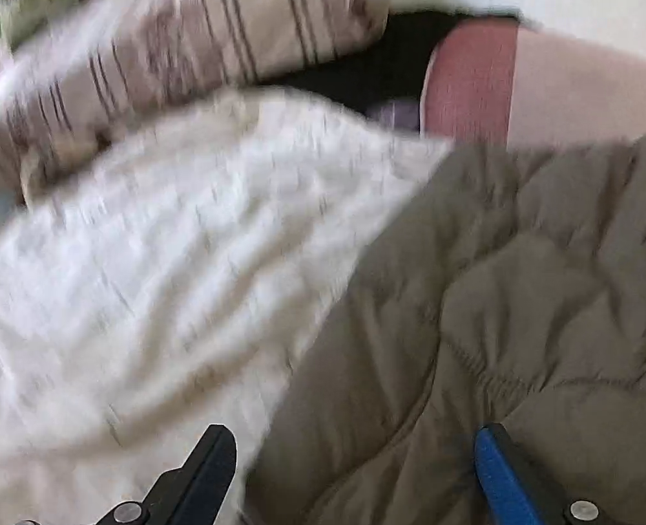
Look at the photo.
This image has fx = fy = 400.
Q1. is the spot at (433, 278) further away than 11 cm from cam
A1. Yes

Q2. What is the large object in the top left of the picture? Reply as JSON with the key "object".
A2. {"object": "striped pillow"}

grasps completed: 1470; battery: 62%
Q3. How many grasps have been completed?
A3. 1470 grasps have been completed.

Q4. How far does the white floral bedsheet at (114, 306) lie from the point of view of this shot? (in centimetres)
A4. Around 26.3 cm

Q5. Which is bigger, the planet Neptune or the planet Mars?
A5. Neptune is bigger than Mars.

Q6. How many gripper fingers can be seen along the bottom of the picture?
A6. Two gripper fingers can be seen.

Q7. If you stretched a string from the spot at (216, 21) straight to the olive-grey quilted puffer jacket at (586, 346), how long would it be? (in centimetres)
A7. Around 48.3 cm

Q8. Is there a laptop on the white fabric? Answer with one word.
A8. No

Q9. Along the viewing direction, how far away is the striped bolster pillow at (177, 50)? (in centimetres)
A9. Around 42.3 cm

